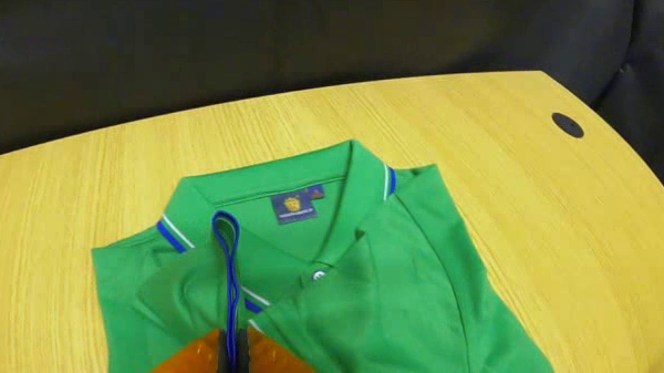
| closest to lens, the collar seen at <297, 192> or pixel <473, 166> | The collar seen at <297, 192> |
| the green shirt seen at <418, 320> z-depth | 19 cm |
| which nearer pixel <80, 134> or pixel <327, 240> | Pixel <327, 240> |
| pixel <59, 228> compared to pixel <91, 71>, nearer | Pixel <59, 228> |
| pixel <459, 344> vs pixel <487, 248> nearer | Pixel <459, 344> |
